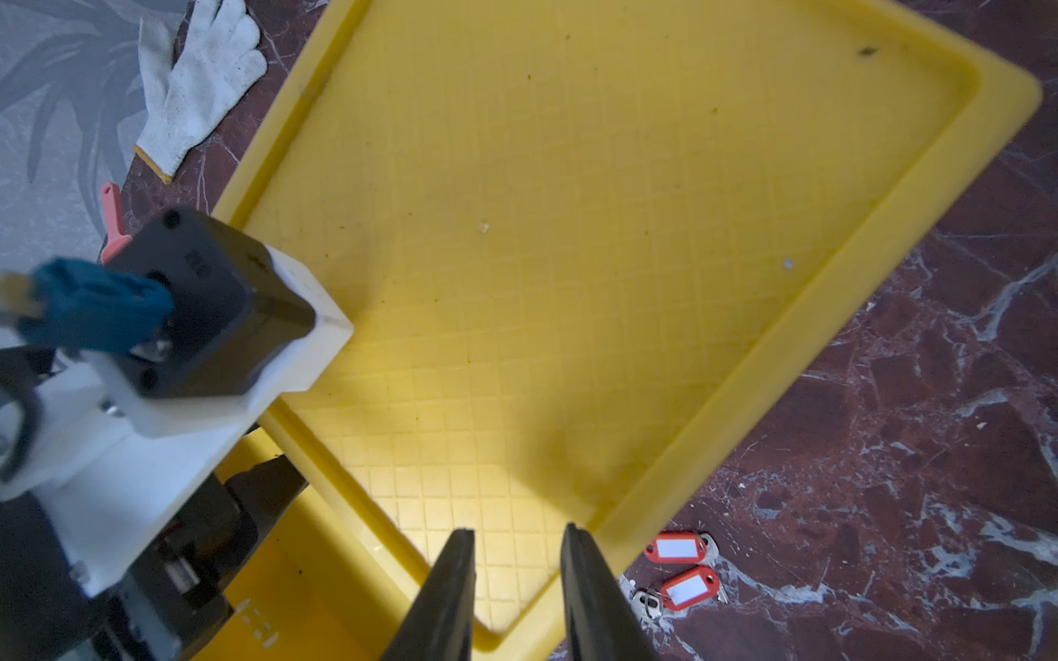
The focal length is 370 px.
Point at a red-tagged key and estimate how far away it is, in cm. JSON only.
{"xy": [696, 586], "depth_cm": 30.3}
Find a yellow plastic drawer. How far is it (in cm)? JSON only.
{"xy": [597, 202], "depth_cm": 10.9}
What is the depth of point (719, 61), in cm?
10.0
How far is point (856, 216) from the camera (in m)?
0.091
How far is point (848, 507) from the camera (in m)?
0.281
